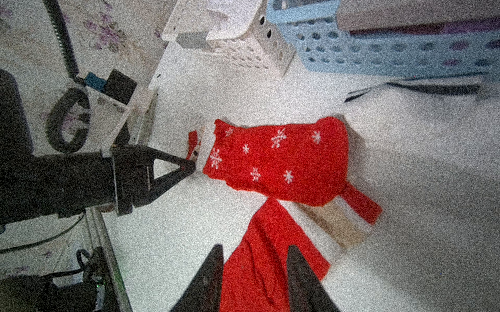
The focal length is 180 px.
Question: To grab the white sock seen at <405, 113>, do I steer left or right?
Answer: right

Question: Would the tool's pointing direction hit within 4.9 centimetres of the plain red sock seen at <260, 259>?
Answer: no

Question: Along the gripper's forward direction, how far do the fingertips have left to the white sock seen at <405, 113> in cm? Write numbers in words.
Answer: six centimetres

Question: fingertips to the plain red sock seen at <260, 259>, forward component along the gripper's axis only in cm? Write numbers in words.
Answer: five centimetres

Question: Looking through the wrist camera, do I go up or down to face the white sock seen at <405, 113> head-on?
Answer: up

